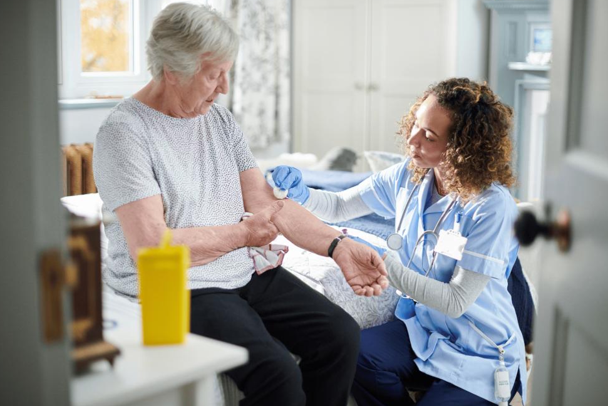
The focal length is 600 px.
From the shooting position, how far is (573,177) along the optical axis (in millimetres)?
878

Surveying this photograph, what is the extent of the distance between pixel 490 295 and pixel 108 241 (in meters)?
1.02

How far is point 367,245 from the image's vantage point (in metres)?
1.61

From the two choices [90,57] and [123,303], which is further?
[90,57]

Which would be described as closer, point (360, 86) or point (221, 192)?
point (221, 192)

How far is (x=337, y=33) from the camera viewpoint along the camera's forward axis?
4.26m

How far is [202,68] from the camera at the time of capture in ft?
4.79

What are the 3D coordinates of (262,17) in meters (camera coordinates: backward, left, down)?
(-4.08, 0.29, -1.27)

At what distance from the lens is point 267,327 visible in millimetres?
1491

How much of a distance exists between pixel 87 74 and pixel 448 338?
256 centimetres

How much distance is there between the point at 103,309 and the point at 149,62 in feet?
2.86

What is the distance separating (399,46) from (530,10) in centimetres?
85

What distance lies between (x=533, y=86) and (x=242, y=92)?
1.87 m

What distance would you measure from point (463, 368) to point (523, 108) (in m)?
2.62

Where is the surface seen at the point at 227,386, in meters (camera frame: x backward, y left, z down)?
(-1.41, 0.18, 0.44)

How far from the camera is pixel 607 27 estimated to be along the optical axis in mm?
828

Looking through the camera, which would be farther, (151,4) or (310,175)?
(151,4)

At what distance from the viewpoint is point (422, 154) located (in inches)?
65.1

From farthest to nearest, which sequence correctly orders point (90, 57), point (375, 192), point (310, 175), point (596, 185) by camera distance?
point (90, 57), point (310, 175), point (375, 192), point (596, 185)

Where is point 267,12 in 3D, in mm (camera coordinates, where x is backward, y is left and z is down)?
(-4101, 250, -1306)

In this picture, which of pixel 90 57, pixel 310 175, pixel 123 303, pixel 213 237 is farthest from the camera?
pixel 90 57

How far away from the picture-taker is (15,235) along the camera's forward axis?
2.21ft

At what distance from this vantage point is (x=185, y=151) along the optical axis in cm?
149
